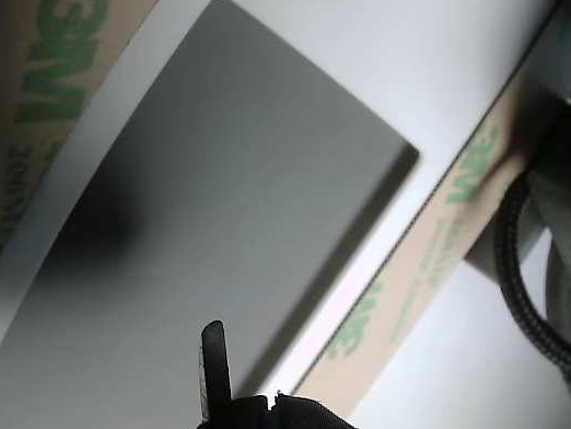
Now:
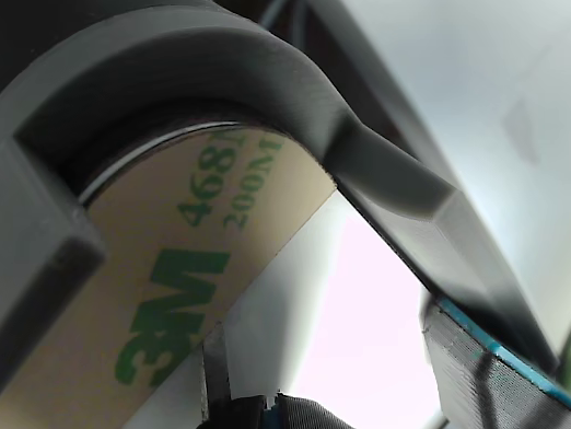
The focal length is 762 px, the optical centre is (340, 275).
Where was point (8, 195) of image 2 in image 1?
out of view
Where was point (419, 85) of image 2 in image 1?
out of view
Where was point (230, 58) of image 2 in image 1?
out of view
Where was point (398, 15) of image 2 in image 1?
out of view
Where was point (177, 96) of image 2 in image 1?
out of view
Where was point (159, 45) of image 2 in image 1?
out of view
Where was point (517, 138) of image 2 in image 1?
out of view
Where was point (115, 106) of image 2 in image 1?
out of view
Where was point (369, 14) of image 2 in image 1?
out of view
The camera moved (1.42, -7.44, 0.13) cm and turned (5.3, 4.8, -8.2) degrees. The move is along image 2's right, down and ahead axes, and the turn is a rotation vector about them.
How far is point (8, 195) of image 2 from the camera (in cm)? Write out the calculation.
Match in image 1: out of view, so can't triangulate
Depth ~ 7.2 cm
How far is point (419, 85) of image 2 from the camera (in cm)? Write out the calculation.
Match in image 1: out of view, so can't triangulate
Depth ~ 26.9 cm
